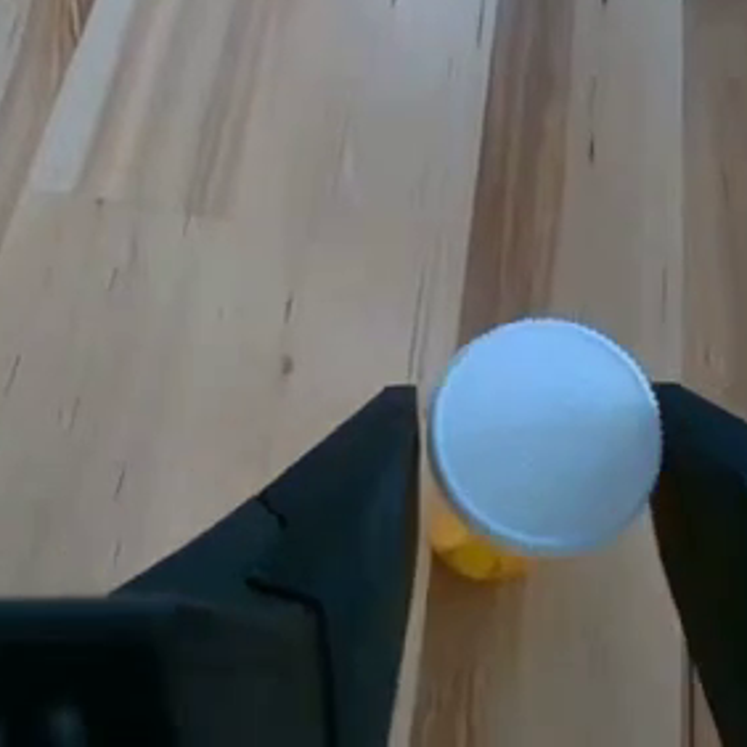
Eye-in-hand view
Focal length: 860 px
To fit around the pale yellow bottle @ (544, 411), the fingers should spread 2.6 centimeters.
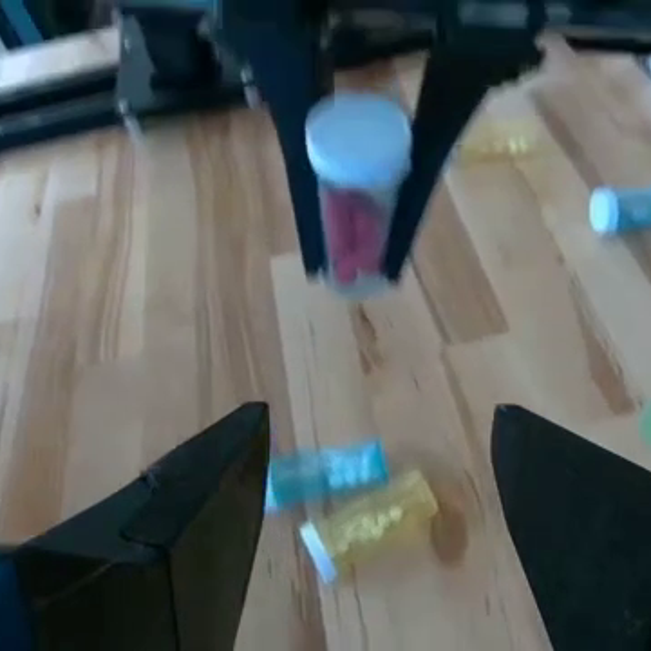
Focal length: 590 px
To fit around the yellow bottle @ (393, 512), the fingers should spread 2.5 centimeters.
